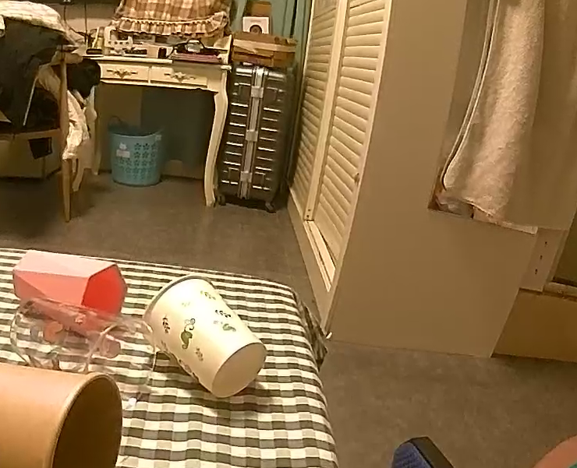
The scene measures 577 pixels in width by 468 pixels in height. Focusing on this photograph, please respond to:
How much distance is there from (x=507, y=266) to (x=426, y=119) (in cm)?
53.2

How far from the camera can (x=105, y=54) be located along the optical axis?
2.235 m

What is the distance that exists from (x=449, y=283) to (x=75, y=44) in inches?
63.99

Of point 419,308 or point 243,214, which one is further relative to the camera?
point 243,214

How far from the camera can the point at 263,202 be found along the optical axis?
2.520 meters

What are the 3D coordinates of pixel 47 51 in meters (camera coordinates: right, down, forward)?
(-0.799, -0.669, 1.441)

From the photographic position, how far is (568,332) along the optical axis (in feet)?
5.046

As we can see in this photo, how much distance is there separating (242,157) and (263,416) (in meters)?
2.090

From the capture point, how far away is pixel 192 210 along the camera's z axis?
2.278 m

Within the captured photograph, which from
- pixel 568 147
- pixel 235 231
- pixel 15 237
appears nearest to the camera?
pixel 568 147

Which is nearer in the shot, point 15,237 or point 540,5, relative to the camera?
point 540,5

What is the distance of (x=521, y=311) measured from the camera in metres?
1.479

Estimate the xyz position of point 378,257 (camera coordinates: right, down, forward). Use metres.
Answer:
(0.254, 0.061, 1.339)

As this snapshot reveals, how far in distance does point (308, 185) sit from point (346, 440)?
1268 millimetres

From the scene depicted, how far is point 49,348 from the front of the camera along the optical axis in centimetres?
35.5

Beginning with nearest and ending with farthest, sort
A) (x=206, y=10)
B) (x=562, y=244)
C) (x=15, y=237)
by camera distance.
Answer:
(x=562, y=244) < (x=15, y=237) < (x=206, y=10)

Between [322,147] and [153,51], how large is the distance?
3.215 feet

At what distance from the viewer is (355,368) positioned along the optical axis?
1.318m

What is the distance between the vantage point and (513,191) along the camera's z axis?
125.5 cm

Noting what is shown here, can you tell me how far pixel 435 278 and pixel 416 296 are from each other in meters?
0.078

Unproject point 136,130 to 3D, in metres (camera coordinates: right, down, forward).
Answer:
(-0.803, -0.581, 2.492)

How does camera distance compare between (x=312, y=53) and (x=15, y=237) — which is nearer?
(x=15, y=237)

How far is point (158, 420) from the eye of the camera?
1.015 ft
